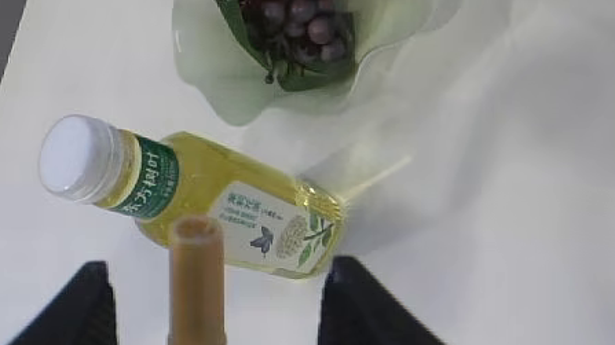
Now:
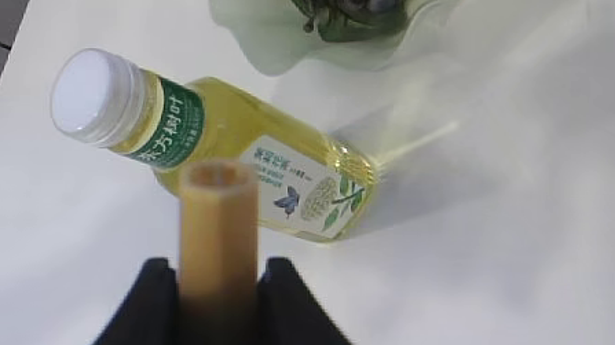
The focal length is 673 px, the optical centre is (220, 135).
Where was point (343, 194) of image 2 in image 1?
[313, 230]
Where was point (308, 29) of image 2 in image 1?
[269, 81]
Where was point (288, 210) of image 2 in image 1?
[263, 250]
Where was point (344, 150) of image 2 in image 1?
[311, 190]
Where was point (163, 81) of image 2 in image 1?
[139, 139]
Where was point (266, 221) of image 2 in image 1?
[245, 262]
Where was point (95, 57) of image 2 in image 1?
[77, 122]
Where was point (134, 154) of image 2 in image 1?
[117, 207]
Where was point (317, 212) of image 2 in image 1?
[291, 249]
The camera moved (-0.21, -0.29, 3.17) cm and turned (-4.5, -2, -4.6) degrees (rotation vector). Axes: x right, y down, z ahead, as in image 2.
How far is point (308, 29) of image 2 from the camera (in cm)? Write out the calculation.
In image 1: (269, 81)
Lens distortion: small
Corrected for the turn = (269, 81) rotated by (4.5, 2, 4.6) degrees = (300, 32)
Parallax in x = 300 - 308 = -8 px, too small to triangulate
Depth by eye ~ 44.1 cm
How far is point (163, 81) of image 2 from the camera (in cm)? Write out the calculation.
In image 1: (139, 139)
Lens distortion: small
Corrected for the turn = (139, 139) rotated by (4.5, 2, 4.6) degrees = (165, 81)
Parallax in x = 165 - 163 = 2 px, too small to triangulate
Depth by eye ~ 30.1 cm
